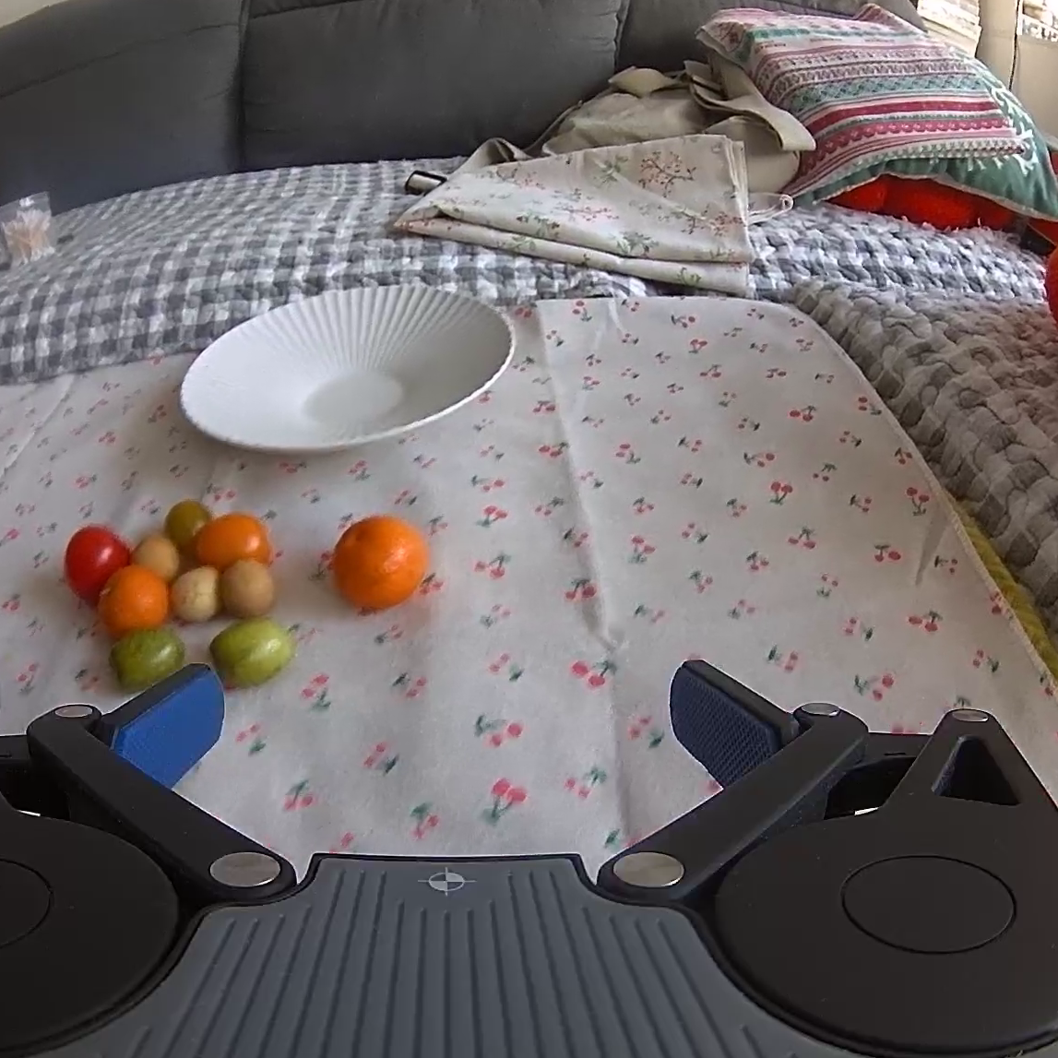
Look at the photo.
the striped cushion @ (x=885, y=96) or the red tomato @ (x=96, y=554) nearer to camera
red tomato
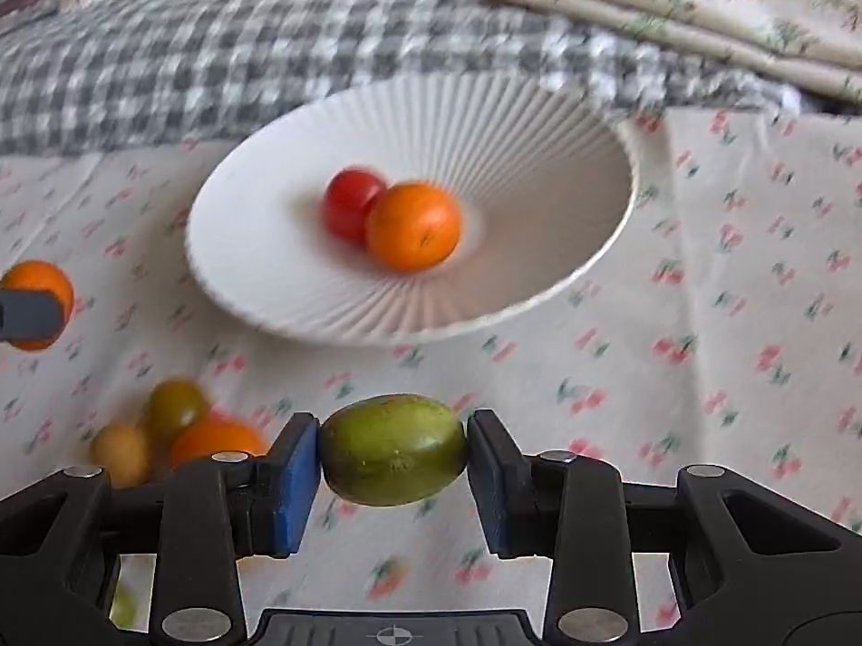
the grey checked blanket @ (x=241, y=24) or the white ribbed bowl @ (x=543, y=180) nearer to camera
white ribbed bowl
